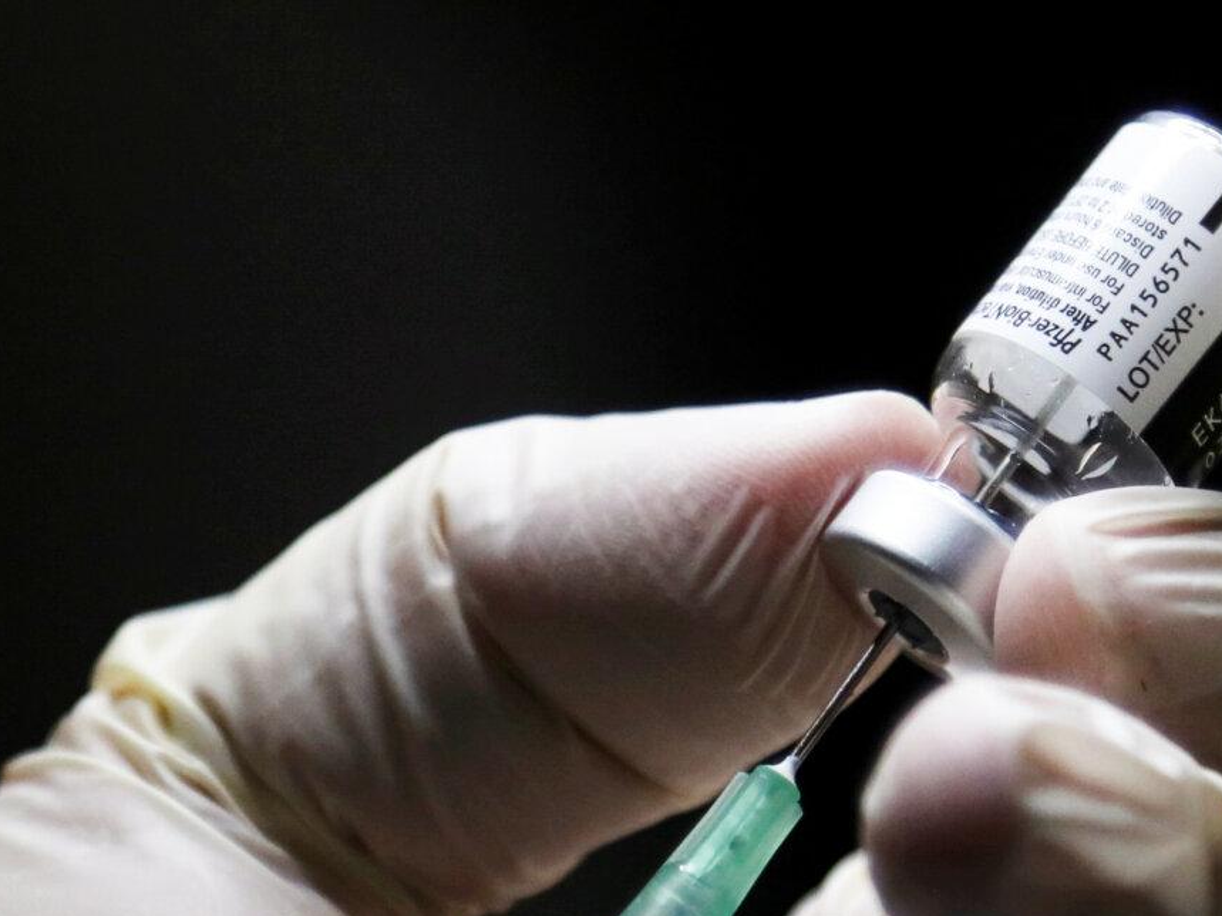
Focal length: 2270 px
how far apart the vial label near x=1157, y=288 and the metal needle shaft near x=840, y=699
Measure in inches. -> ~1.2 inches
